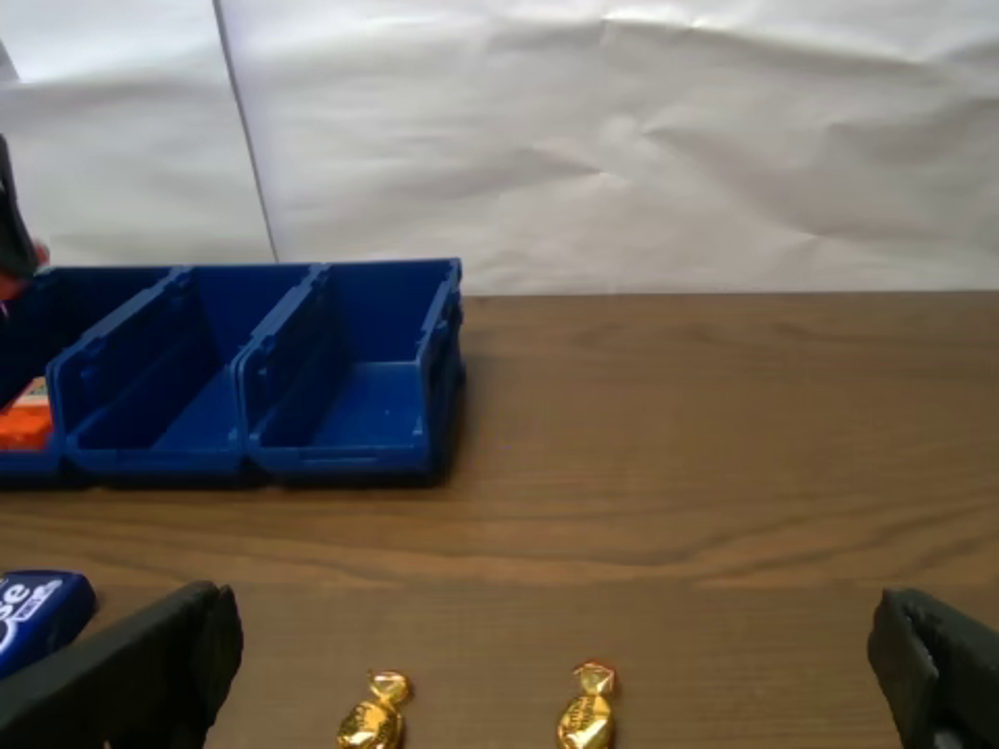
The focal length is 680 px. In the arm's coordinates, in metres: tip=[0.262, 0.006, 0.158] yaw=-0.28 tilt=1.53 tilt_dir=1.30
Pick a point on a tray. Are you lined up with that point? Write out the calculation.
Tray: pixel (361, 396)
Where the gripper would land, going straight down: below the image
Error right in the image: about -0.153 m
Error up in the image: about 0.330 m
Image right, in the arm's axes = (cos(yaw), sin(yaw)) = (cos(-0.28), sin(-0.28)) = (0.961, -0.276)
Image up, in the arm's axes = (-sin(yaw), cos(yaw)) = (0.276, 0.961)
Move = error right * image right + error up * image up = -0.153 * (0.961, -0.276) + 0.330 * (0.276, 0.961) = (-0.056, 0.359) m
Target = tip + move = (0.262, 0.006) + (-0.056, 0.359) = (0.206, 0.365) m
Distance to move = sqrt((-0.056)^2 + 0.359^2) = 0.363 m
Lined up (within 0.02 m)? 0.363 >= 0.02, so no
